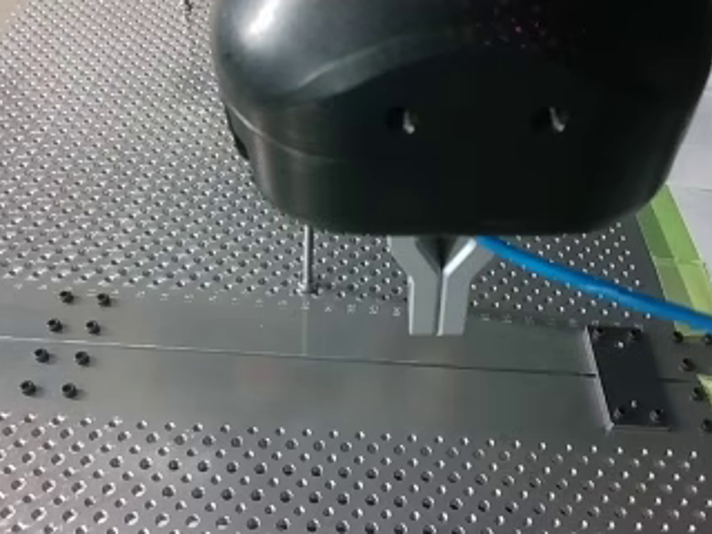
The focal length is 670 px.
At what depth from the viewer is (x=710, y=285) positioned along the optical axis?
25.09 inches

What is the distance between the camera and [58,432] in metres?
0.493

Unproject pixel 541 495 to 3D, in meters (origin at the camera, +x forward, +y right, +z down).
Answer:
(0.482, 0.135, 0.166)

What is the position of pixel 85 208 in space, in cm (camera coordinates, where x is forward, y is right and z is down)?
(65.3, -25.4, -5.5)

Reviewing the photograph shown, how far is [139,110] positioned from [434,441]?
49.8cm

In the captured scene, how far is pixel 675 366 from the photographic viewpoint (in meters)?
0.568

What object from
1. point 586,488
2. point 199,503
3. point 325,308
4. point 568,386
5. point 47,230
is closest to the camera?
point 199,503

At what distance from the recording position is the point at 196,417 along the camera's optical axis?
508mm

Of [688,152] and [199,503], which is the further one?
[688,152]

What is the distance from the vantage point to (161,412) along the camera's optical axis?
50.9cm

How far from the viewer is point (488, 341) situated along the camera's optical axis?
574 millimetres

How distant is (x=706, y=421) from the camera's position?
20.93 inches

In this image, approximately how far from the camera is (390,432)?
20.04 inches

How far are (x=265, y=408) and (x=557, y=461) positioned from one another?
0.226 m

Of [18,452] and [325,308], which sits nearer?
[18,452]

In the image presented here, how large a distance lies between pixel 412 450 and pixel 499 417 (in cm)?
7.7

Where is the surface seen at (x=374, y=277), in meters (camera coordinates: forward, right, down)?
(0.617, 0.017, 0.009)

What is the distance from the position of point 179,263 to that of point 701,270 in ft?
1.635

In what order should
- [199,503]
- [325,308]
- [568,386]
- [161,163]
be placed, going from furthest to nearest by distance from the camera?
[161,163]
[325,308]
[568,386]
[199,503]

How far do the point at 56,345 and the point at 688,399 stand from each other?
0.512 m

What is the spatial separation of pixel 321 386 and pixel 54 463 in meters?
0.195

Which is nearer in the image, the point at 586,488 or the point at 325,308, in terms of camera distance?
the point at 586,488

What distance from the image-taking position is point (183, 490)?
18.42 inches
